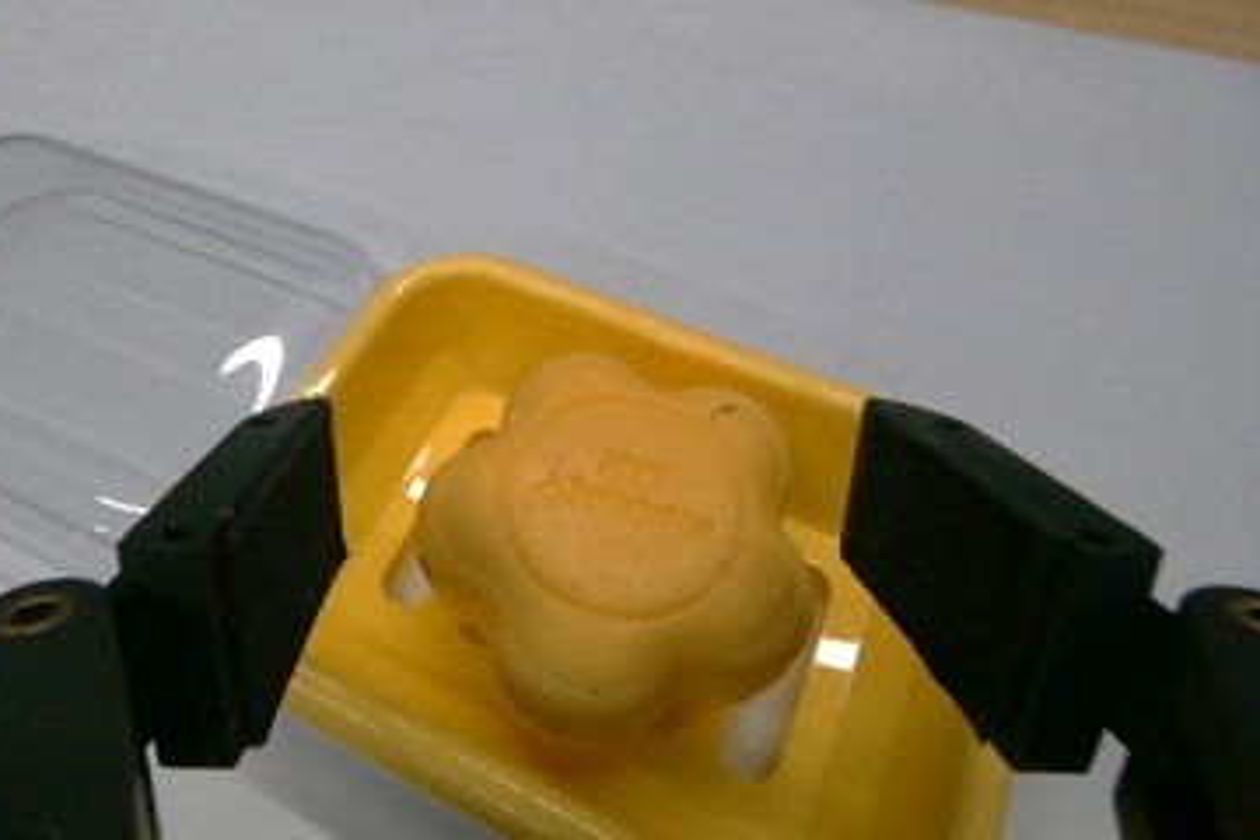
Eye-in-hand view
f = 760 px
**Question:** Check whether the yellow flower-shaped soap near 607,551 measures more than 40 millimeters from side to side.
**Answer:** Yes

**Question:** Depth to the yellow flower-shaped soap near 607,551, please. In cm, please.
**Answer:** That's 11.3 centimeters.

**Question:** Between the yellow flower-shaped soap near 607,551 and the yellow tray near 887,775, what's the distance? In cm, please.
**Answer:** roughly 6.1 centimeters

